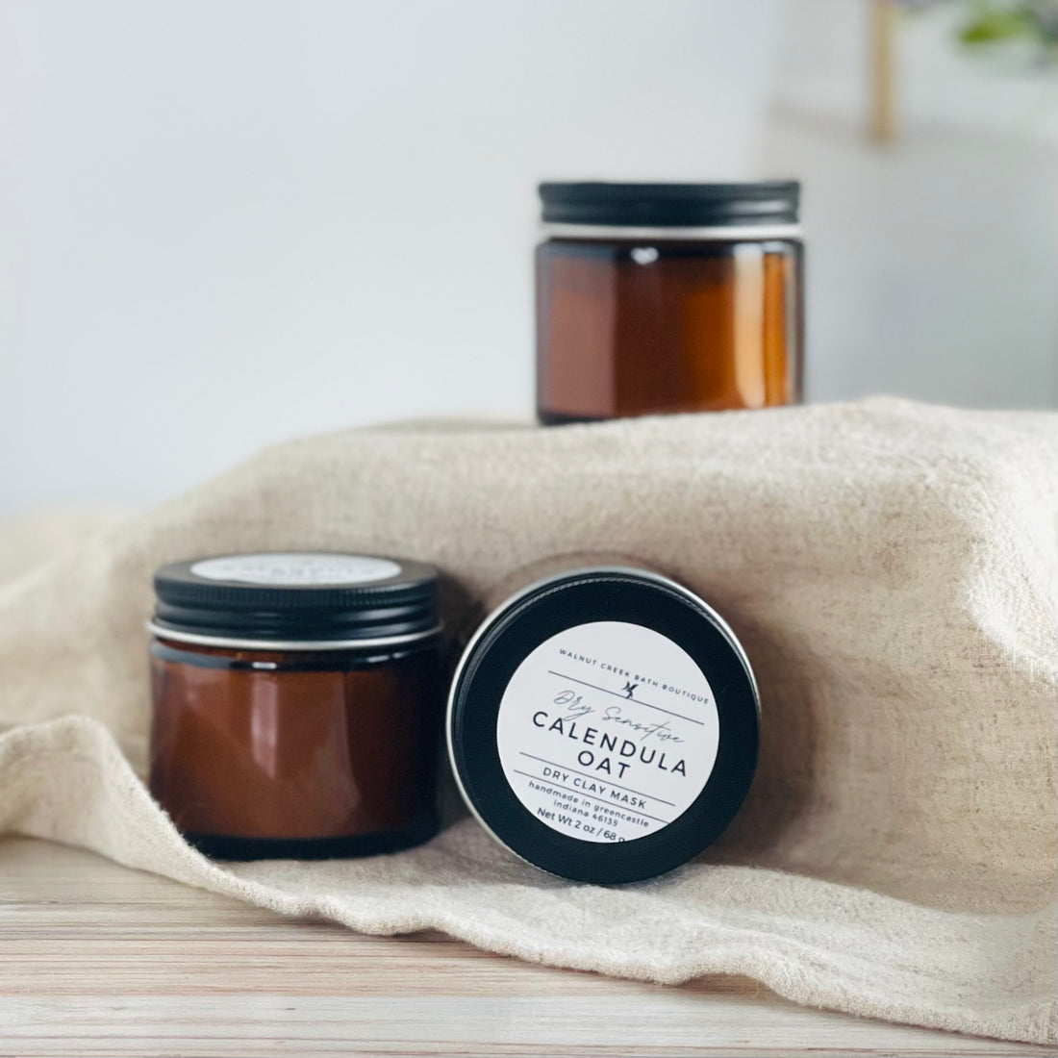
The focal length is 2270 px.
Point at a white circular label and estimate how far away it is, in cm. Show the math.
Location: (609, 731)
Edges: (507, 778), (708, 685)
Apparent size = √((708 - 507)² + (778 - 685)²) = 221 px
True size ≈ 4.4 cm
Distance = focal length · true size / apparent size = 2270 · 4.4 / 221 = 45.2 cm
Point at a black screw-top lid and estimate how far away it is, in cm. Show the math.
Location: (593, 699)
Edges: (572, 570), (636, 879)
Apparent size = √((636 - 572)² + (879 - 570)²) = 316 px
True size ≈ 6.3 cm
Distance = focal length · true size / apparent size = 2270 · 6.3 / 316 = 45.3 cm
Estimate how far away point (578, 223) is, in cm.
50.0
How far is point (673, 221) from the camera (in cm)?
48.9
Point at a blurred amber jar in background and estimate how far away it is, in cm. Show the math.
Location: (667, 299)
Edges: (537, 323), (801, 274)
Apparent size = √((801 - 537)² + (323 - 274)²) = 269 px
True size ≈ 5.9 cm
Distance = focal length · true size / apparent size = 2270 · 5.9 / 269 = 49.8 cm
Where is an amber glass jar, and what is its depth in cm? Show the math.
Location: (296, 704)
Edges: (275, 556), (319, 856)
Apparent size = √((319 - 275)² + (856 - 556)²) = 303 px
True size ≈ 6.1 cm
Distance = focal length · true size / apparent size = 2270 · 6.1 / 303 = 45.7 cm
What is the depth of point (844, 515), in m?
0.464
